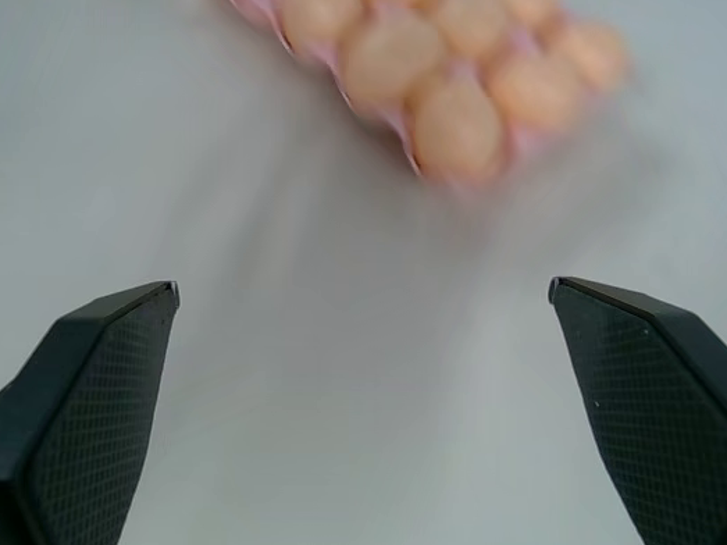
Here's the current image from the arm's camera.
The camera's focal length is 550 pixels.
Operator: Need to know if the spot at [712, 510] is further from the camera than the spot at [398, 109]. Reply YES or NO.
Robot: NO
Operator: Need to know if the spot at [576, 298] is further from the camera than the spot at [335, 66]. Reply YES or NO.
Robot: NO
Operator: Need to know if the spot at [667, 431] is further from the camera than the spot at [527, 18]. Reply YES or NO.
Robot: NO
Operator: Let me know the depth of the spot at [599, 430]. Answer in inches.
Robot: ~3.5 in
